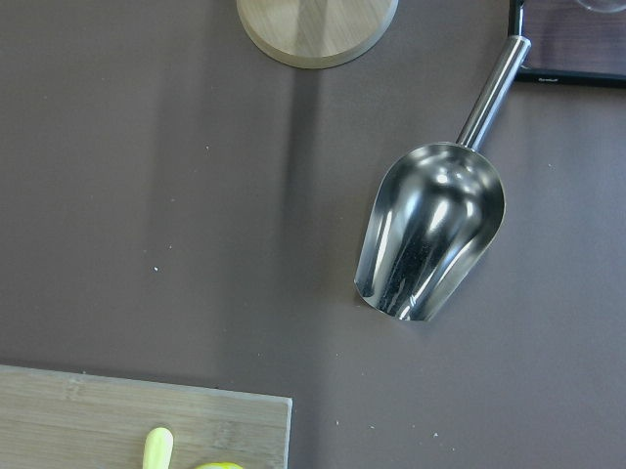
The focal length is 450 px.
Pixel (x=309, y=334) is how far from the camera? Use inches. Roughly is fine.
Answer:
15
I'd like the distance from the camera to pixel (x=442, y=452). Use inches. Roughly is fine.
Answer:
15
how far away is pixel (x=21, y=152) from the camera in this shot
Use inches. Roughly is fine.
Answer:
17
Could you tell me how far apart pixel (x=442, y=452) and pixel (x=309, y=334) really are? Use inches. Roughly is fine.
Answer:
6
